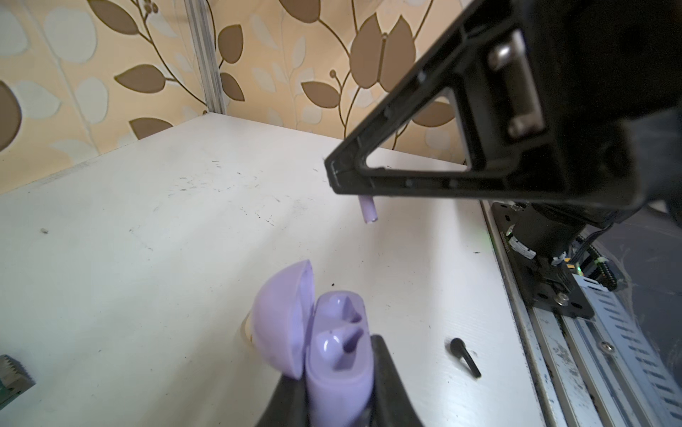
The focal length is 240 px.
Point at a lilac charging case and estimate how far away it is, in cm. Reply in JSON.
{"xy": [320, 337], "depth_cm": 7.5}
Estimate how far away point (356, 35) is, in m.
0.530
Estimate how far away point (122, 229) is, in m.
0.307
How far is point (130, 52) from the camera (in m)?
0.480
